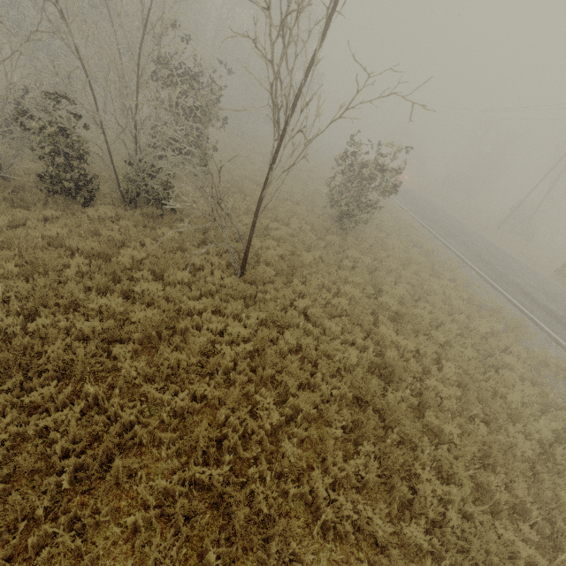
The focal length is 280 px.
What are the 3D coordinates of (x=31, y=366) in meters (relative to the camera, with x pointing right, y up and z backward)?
(-4.39, -1.46, -4.93)

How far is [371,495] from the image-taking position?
514 cm

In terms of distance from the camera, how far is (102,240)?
8.38 m

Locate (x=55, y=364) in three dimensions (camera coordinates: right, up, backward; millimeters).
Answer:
(-4174, -1500, -5188)

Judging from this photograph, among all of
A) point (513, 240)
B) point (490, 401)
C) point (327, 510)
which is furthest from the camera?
point (513, 240)

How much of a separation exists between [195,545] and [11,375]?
4.10 meters

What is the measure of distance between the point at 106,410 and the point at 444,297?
12495mm

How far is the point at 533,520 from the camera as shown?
537 cm

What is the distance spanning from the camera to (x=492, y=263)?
18.2 meters

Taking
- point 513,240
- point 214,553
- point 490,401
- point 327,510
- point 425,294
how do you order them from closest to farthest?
point 214,553 → point 327,510 → point 490,401 → point 425,294 → point 513,240

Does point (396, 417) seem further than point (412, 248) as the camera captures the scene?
No

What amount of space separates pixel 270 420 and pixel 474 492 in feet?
14.6

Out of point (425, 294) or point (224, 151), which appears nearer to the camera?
point (425, 294)

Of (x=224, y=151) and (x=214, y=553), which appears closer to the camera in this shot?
(x=214, y=553)

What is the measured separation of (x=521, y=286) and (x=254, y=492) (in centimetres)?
1824

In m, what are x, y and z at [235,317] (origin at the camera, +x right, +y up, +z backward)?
(-1.33, -0.98, -7.93)

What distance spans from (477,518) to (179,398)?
231 inches

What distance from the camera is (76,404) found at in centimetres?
471

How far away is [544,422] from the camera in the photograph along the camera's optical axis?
24.6 ft

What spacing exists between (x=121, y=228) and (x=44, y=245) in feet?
7.36

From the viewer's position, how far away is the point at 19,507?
3559mm

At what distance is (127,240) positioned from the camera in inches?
355

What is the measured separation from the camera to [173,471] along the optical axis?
4578 millimetres
